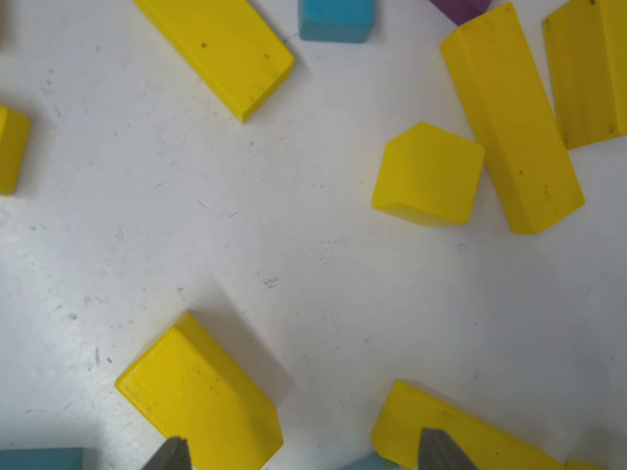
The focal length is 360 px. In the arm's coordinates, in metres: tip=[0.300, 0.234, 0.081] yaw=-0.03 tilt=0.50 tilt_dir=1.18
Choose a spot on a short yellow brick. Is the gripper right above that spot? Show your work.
Short yellow brick: at (187, 387)
Going straight down, the gripper lands at: (256, 362)
Offset right in the image ≈ -0.029 m
Offset up in the image ≈ 0.000 m
Image right, in the arm's axes = (cos(yaw), sin(yaw)) = (cos(-0.03), sin(-0.03)) = (1.000, -0.030)
Image up, in the arm's axes = (-sin(yaw), cos(yaw)) = (0.030, 1.000)
Move = offset right × image right + offset up × image up = -0.029 × (1.000, -0.030) + 0.000 × (0.030, 1.000) = (-0.029, 0.001) m
New position = tip + move = (0.300, 0.234) + (-0.029, 0.001) = (0.271, 0.235) m
Distance to move = √((-0.029)² + 0.001²) = 0.029 m
Lined up (within 0.02 m)? 0.029 ≥ 0.02, so no
